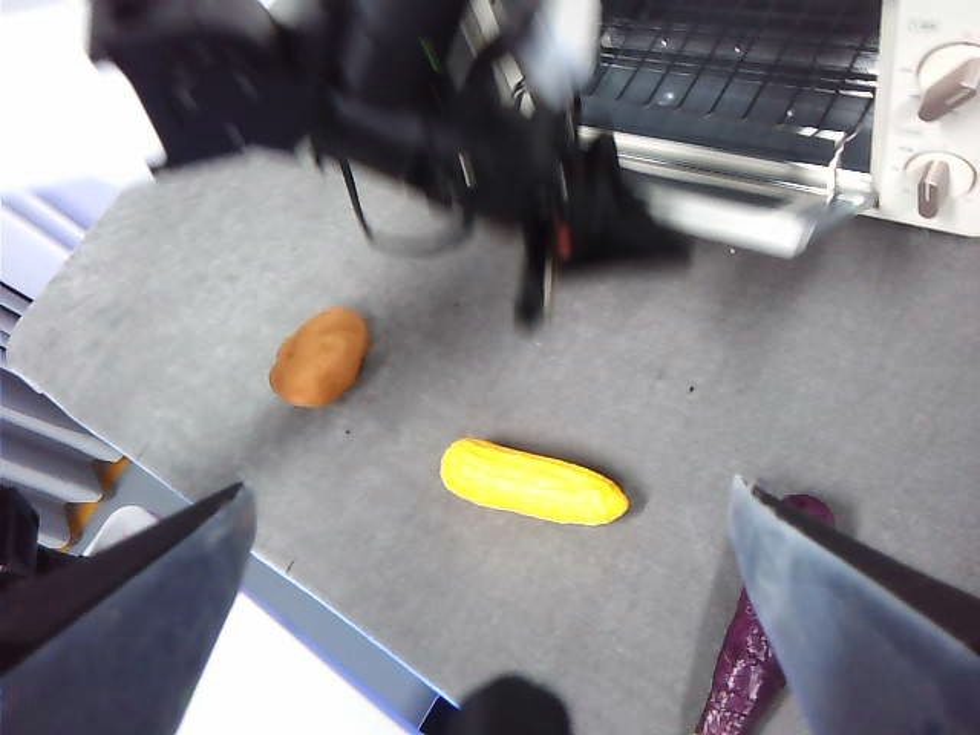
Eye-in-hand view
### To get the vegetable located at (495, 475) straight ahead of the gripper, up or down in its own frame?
down

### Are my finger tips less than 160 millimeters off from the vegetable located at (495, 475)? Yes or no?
no

